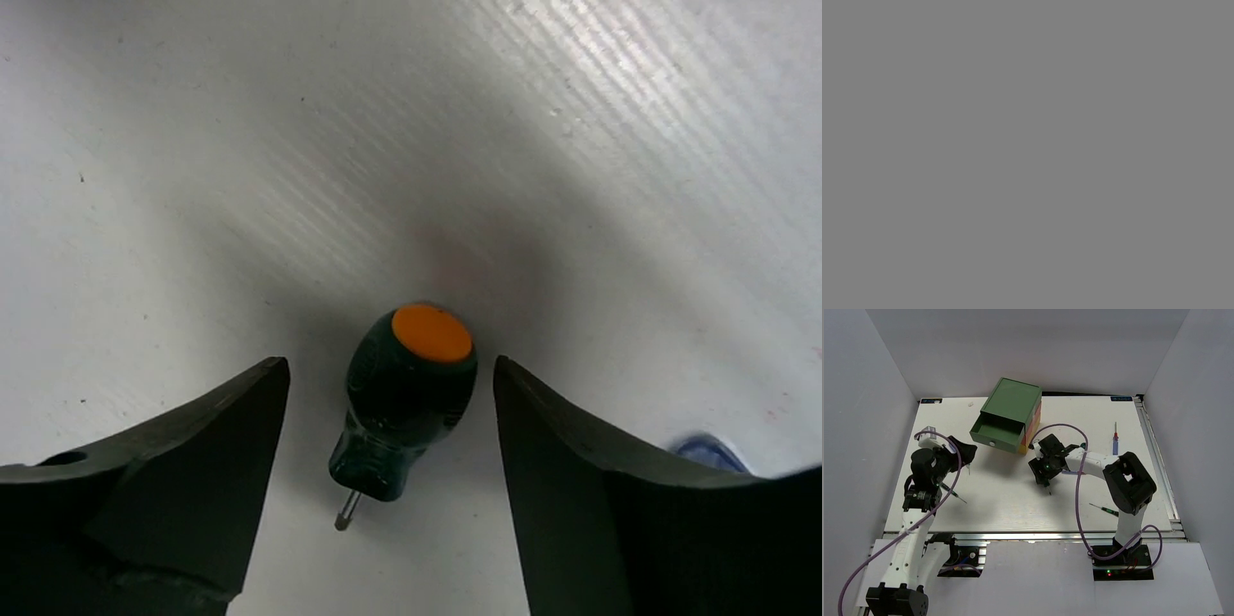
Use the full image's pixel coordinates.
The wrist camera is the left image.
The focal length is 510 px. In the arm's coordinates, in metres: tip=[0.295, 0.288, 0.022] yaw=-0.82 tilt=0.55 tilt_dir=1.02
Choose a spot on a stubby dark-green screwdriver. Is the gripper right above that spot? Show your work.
Stubby dark-green screwdriver: pixel (405, 386)
Spot straight below the gripper: (390, 371)
Error right in the picture ≈ 0.008 m
Error up in the picture ≈ 0.007 m, ignoring height (the point only appears below the landing spot because of the viewpoint)
Picture right, in the arm's axes = (cos(yaw), sin(yaw)) = (cos(-0.82), sin(-0.82)) = (0.682, -0.731)
Picture up, in the arm's axes = (-sin(yaw), cos(yaw)) = (0.731, 0.682)
Move = error right × picture right + error up × picture up = 0.008 × (0.682, -0.731) + 0.007 × (0.731, 0.682) = (0.011, -0.001) m
New position = tip + move = (0.295, 0.288) + (0.011, -0.001) = (0.306, 0.287) m
Distance to move = √(0.011² + (-0.001)²) = 0.011 m
Lined up (within 0.02 m)? 0.011 < 0.02, so yes
